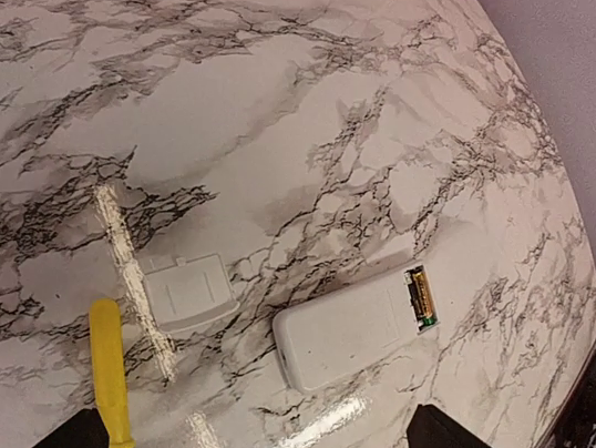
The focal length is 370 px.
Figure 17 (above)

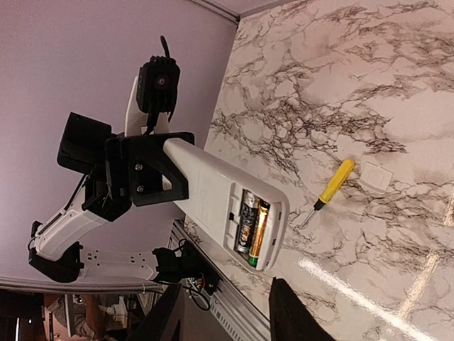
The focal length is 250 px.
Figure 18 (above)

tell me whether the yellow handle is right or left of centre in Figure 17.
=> Left.
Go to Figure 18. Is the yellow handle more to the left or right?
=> Right.
